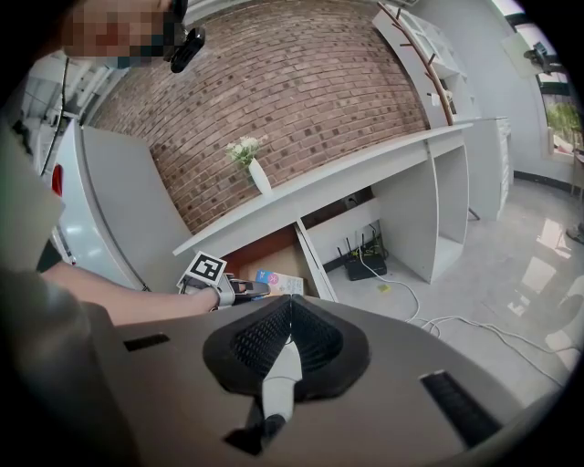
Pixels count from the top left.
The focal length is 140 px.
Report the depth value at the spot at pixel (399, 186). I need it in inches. About 22.5 in
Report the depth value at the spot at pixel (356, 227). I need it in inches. About 34.3 in
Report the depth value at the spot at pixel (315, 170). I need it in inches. About 31.9 in
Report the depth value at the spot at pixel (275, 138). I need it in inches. About 28.5 in
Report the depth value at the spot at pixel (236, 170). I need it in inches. About 29.9 in
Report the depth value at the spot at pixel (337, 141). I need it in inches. About 30.2 in
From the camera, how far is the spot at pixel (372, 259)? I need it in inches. About 35.0 in
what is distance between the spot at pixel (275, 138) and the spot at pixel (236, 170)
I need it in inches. About 11.7 in
